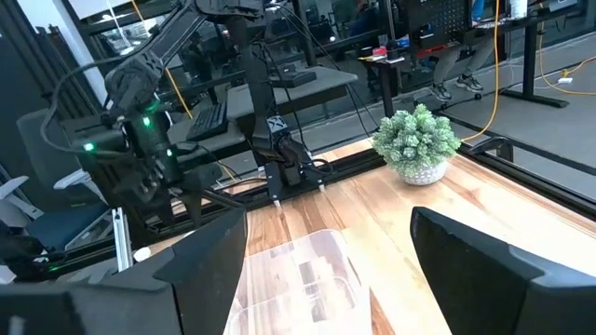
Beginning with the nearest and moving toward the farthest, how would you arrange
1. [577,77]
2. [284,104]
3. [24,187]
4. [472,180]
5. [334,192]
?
[472,180]
[334,192]
[284,104]
[24,187]
[577,77]

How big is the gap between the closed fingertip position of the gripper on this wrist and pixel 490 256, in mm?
52

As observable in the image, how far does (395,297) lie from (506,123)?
2665 mm

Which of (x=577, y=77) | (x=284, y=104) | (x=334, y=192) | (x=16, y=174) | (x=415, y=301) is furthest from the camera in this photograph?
(x=577, y=77)

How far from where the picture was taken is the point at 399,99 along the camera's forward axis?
368.1 centimetres

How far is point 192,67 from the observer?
3263 mm

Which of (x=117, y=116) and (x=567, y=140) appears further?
(x=567, y=140)

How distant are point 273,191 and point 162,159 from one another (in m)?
0.265

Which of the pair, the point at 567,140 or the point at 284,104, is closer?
the point at 284,104

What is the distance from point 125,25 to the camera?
3.123 m

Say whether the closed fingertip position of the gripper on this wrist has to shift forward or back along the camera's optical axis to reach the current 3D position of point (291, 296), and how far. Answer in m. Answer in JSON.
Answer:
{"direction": "forward", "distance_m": 0.321}

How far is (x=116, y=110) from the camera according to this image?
0.429m

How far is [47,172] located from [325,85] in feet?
5.620

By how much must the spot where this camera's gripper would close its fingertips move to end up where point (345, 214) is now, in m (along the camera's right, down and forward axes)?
(0.068, 0.072, 0.463)

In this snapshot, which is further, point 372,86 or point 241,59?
point 372,86

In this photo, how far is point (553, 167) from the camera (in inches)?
71.16

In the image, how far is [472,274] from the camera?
73 mm

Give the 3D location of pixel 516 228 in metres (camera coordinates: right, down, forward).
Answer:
(0.307, 0.089, 0.433)

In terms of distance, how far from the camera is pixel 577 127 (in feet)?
7.011

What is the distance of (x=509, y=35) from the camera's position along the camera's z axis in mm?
3469

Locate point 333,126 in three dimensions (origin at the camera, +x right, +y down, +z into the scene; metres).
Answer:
(0.344, -0.476, 3.525)

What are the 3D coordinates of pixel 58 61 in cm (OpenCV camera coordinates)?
(-43.3, -18.5, 52.4)

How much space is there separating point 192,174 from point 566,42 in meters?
5.128

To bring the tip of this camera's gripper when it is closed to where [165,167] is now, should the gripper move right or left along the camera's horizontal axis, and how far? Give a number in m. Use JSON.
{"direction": "left", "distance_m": 0.226}

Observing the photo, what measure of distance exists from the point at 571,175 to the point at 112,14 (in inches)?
160.32

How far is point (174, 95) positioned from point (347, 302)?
11.147ft

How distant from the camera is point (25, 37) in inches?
19.18
